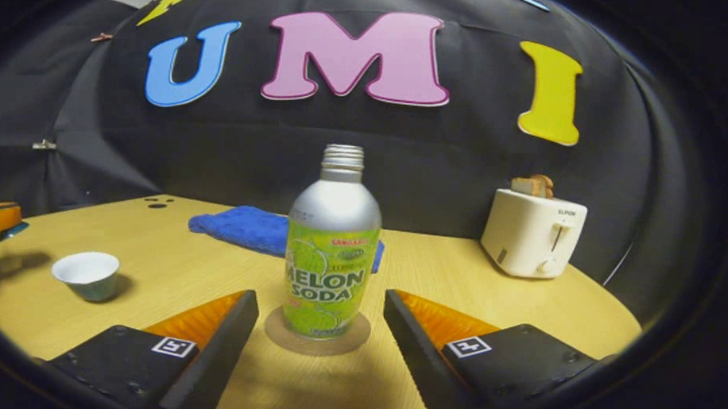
Prompt: Estimate the distance between the camera and the coaster at [320, 345]. (Unit: centimetres) Format: JSON
Response: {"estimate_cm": 18.9}

Prompt: 60 cm — is point [307, 63] closer than that to the camera? Format: JSON
Response: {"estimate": true}

Prompt: Checking: how far is point [180, 210] from my camera right now? (Unit: centimetres) Format: JSON
Response: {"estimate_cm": 50.3}

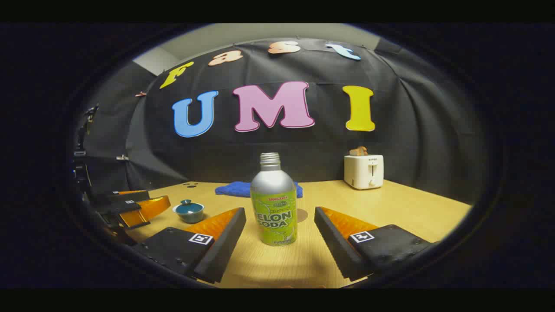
Prompt: Estimate the distance between the camera and the white toaster at [363, 170]. (Unit: centimetres) Format: JSON
Response: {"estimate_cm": 49.7}

Prompt: 100 cm — is point [170, 185] closer than that to the camera? Format: JSON
Response: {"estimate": true}

Prompt: Checking: how far is point [253, 160] from my camera right now? (Unit: centimetres) Format: JSON
Response: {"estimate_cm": 67.4}

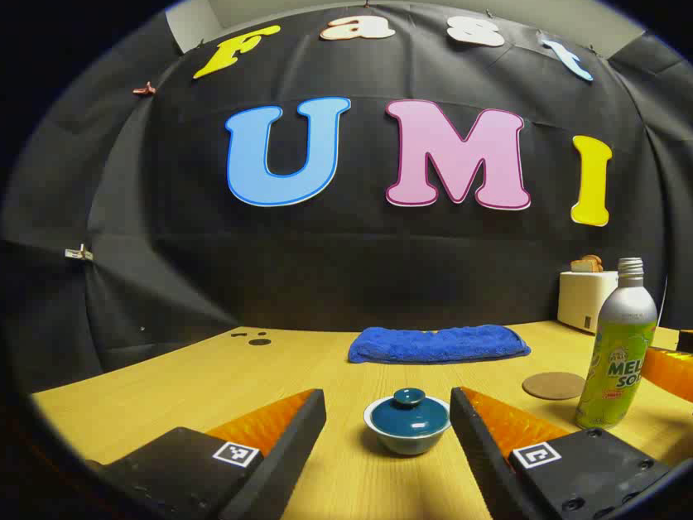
Prompt: Estimate the distance between the camera and the light wooden table at [191, 383]. (Unit: centimetres) Format: JSON
Response: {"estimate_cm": 31.9}

Prompt: 110 cm — is the blue towel at [438, 342] closer than that to the camera? Format: JSON
Response: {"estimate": true}

Prompt: Checking: how far is the teacup at [406, 432] from my camera right now? (Unit: centimetres) Format: JSON
Response: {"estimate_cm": 15.8}

